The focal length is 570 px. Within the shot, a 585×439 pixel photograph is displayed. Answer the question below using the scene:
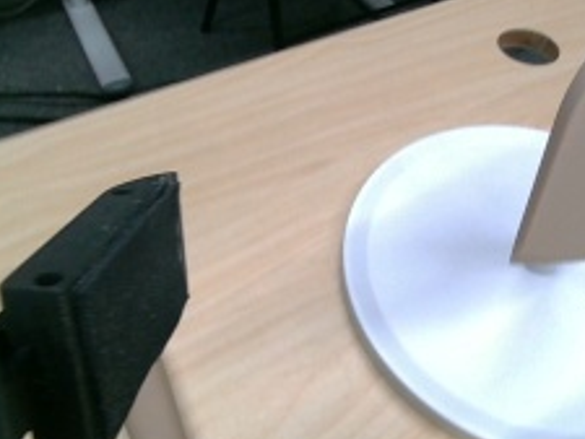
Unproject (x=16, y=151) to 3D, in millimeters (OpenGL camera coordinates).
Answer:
(-165, 41, -360)

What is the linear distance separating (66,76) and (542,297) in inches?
54.21

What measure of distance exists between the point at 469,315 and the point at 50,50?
1.47 metres

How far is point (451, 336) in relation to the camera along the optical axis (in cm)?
26.6

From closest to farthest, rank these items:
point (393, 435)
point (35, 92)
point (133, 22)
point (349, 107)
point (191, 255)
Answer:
point (393, 435) → point (191, 255) → point (349, 107) → point (35, 92) → point (133, 22)

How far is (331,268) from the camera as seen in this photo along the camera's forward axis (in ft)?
0.99

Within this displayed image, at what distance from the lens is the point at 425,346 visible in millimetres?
263

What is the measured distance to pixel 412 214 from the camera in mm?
311

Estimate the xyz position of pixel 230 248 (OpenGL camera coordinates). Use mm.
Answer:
(-33, -15, -313)

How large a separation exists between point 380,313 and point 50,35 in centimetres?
150.6

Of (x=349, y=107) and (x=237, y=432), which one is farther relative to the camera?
(x=349, y=107)

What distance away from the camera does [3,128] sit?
1.31 meters

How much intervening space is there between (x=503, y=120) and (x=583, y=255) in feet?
0.67

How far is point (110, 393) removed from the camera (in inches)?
3.07

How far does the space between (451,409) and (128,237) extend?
0.663ft

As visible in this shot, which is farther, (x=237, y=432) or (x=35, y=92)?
(x=35, y=92)

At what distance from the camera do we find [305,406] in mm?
257

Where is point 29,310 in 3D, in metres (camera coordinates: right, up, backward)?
(-0.031, -0.011, -0.071)

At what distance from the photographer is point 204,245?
0.31 metres

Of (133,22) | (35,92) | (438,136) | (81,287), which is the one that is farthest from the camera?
(133,22)

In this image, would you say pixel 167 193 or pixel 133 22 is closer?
pixel 167 193

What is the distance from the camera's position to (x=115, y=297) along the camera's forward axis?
8.0cm

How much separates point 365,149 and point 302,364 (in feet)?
0.49
